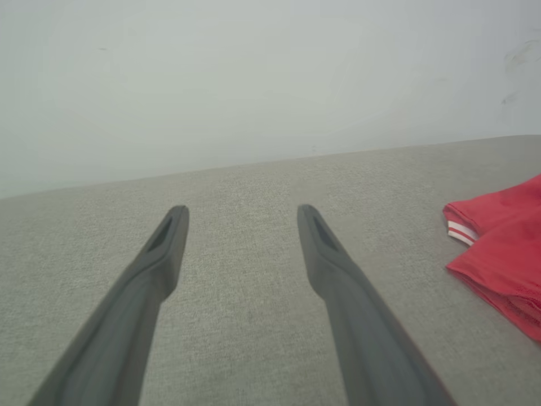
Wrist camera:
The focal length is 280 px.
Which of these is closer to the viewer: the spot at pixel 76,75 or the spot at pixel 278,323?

The spot at pixel 278,323

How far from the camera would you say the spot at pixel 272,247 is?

About 0.250 meters

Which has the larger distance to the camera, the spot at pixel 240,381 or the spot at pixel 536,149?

The spot at pixel 536,149

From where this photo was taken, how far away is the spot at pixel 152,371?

About 0.164 meters

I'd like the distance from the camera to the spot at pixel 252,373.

About 0.166 meters

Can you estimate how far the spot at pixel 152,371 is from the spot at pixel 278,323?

About 0.085 meters

